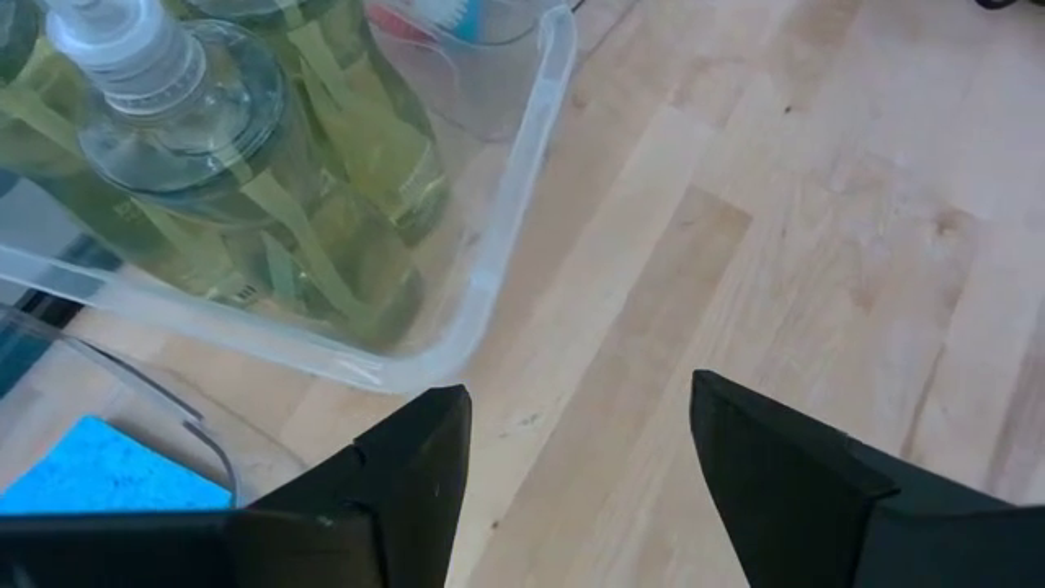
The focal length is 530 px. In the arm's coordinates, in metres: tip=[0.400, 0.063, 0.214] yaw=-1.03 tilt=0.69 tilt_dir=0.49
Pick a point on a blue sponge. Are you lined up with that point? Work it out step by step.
Blue sponge: at (100, 474)
Spot straight below the gripper: (531, 453)
Gap right in the image: about -0.238 m
Gap up in the image: about -0.013 m
Image right, in the arm's axes = (cos(yaw), sin(yaw)) = (cos(-1.03), sin(-1.03)) = (0.515, -0.857)
Image up, in the arm's axes = (-sin(yaw), cos(yaw)) = (0.857, 0.515)
Move = gap right * image right + gap up * image up = -0.238 * (0.515, -0.857) + (-0.013) * (0.857, 0.515) = (-0.134, 0.197) m
Goal = tip + move = (0.400, 0.063) + (-0.134, 0.197) = (0.266, 0.260) m
Distance to move = sqrt((-0.134)^2 + 0.197^2) = 0.238 m
Lined up (within 0.02 m)? 0.238 >= 0.02, so no
